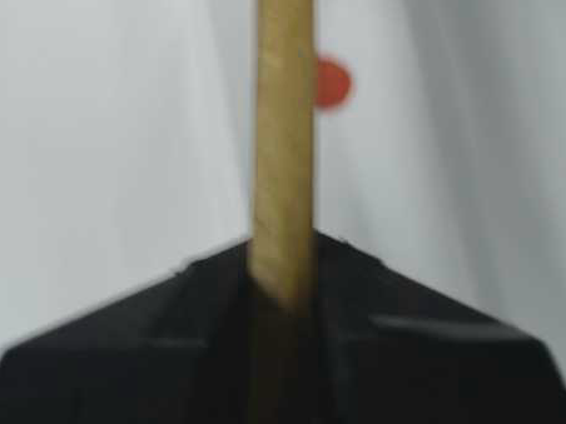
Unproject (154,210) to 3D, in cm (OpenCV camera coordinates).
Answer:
(-3.9, 0.0, 24.5)

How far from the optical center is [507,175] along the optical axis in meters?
0.25

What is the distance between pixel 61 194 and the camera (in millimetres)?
248

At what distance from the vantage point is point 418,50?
0.26m

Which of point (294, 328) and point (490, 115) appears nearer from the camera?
point (294, 328)

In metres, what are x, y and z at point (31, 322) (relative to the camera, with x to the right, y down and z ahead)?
(-0.074, 0.032, 0.239)

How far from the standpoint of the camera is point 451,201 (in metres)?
0.24

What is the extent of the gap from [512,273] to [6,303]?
149 millimetres

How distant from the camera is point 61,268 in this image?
0.24 metres

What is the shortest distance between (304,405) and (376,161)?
0.13 meters

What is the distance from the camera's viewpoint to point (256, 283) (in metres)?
0.12

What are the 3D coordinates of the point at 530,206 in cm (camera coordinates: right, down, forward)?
(7.4, -0.2, 24.4)

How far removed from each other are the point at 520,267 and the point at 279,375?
0.14 meters

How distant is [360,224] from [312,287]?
0.11m

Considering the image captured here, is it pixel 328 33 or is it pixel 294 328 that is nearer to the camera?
pixel 294 328

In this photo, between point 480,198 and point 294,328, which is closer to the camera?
point 294,328

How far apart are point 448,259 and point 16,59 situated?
0.15 meters

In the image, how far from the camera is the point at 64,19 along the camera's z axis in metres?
0.26

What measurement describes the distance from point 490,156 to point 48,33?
14.4cm

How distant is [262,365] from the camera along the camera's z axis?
0.12 metres

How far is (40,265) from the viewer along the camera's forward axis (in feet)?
0.80
